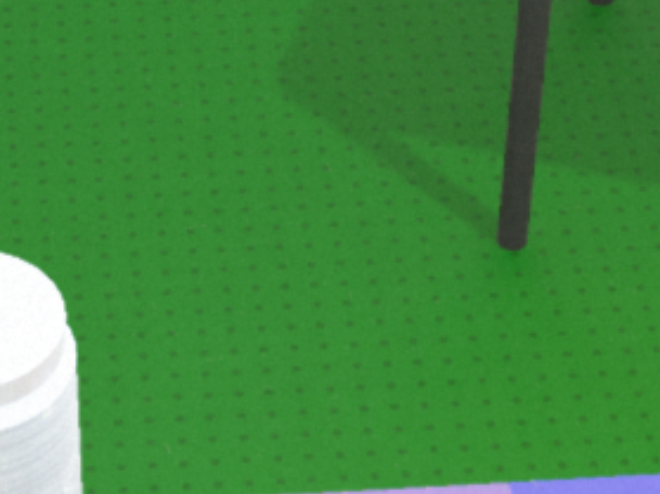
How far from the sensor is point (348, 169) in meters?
2.752

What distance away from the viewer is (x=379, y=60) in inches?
113.14

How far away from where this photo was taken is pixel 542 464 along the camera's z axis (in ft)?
8.128

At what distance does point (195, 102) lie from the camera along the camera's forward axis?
9.246ft

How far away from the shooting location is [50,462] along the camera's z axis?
0.981 m
